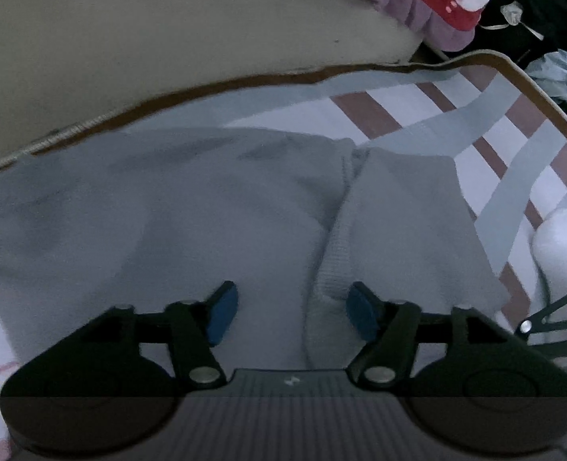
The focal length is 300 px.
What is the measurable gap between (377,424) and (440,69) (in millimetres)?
515

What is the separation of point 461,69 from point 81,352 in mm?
609

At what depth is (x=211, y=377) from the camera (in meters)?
0.063

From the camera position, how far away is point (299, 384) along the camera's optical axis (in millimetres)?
60

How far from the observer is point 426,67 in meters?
0.377

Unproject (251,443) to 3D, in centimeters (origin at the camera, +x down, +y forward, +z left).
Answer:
(3.9, 4.4, 0.6)

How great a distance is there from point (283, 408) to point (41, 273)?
0.584 feet

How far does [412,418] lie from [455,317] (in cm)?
5.0

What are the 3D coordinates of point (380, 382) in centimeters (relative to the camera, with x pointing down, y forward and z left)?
(3.4, 5.8, -2.2)

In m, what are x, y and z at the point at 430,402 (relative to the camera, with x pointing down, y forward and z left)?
(0.034, 0.047, -0.029)

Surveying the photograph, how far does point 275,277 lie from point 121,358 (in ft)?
0.353

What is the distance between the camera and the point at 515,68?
14.57 inches

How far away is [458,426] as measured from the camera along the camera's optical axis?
4.2cm

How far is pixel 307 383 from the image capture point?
0.060 metres

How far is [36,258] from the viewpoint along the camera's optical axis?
14.4 centimetres

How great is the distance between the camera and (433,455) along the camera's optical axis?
0.037m

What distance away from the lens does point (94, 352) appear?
0.212 ft
